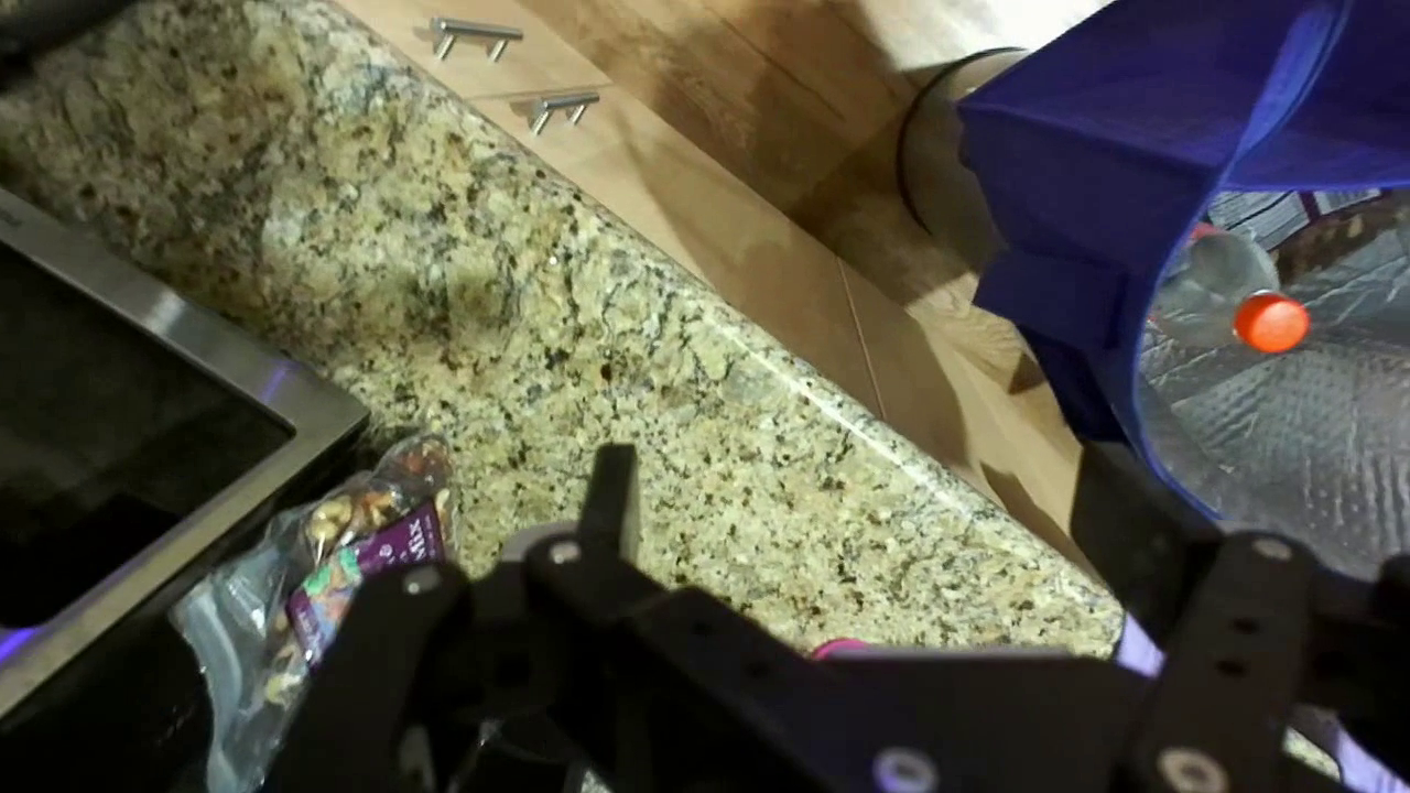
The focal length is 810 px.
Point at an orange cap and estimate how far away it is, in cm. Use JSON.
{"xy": [1272, 321], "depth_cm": 44.0}
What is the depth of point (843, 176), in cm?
126.8
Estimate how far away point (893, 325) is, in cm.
106.3
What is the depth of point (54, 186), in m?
0.488
